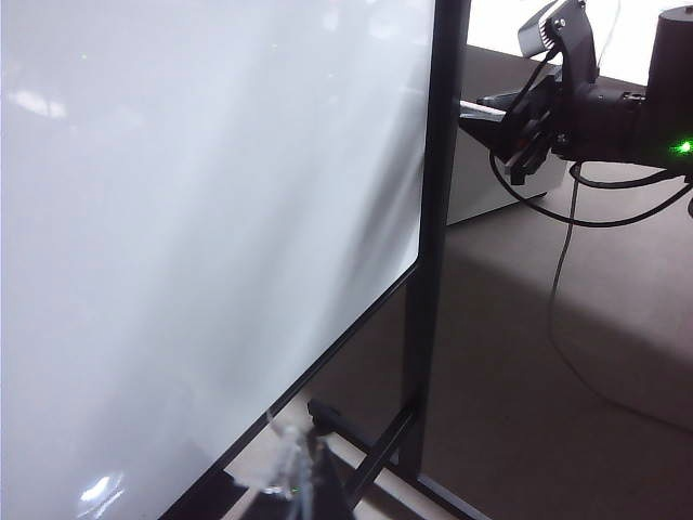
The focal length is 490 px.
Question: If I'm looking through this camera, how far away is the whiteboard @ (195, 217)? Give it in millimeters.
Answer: 290 millimeters

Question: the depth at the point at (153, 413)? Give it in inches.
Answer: 12.8 inches

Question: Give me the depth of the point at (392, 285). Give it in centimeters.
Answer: 56.3 centimeters

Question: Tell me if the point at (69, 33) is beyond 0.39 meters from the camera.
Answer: no

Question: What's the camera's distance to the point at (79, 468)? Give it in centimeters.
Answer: 29.3 centimeters

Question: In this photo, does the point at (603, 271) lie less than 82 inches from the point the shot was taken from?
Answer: yes

